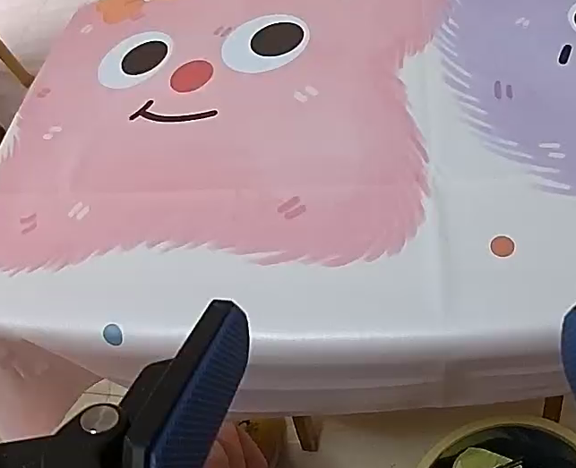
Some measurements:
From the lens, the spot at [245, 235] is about 312 millimeters away.
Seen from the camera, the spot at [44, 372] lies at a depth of 382 millimeters.
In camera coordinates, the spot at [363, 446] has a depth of 872 millimeters.
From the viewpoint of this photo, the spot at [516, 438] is 663 millimeters away.
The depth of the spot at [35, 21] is 1844 millimeters.
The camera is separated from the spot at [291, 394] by 315 millimeters.
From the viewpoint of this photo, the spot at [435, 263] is 278 millimeters away.
